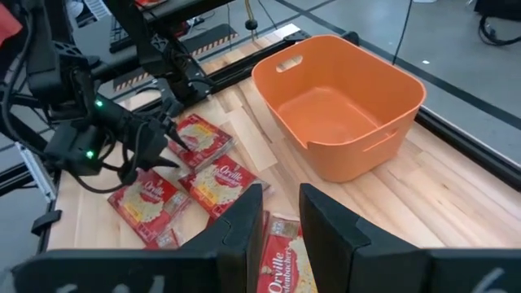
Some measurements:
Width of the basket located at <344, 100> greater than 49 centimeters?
no

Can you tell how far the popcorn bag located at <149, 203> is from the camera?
49.3 centimeters

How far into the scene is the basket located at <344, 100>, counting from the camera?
55.1 centimeters

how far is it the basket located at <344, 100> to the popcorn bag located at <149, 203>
43.8 centimeters

